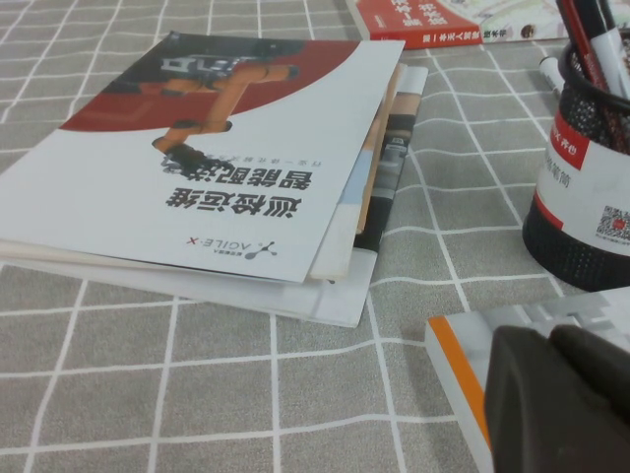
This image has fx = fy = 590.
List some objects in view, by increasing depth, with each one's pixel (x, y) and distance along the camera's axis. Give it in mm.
1. white book: [458, 345], 251 mm
2. pen: [596, 17], 265 mm
3. pen: [573, 17], 268 mm
4. black mesh pen holder: [577, 224], 281 mm
5. white book: [222, 155], 373 mm
6. pen: [548, 66], 463 mm
7. red book: [421, 24], 525 mm

